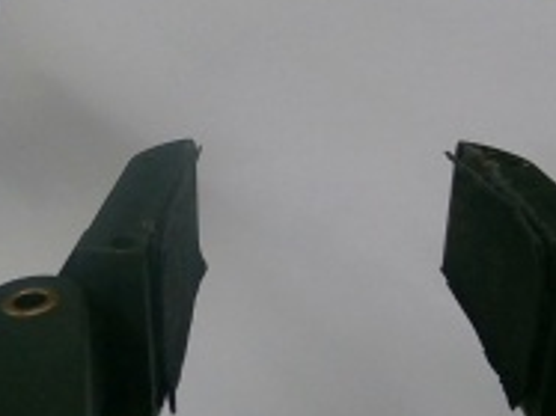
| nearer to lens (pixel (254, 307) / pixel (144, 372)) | Pixel (144, 372) |
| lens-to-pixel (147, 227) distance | 0.076m |
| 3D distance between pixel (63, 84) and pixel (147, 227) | 0.313m |
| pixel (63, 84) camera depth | 0.361m |
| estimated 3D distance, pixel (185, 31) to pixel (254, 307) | 0.206m |
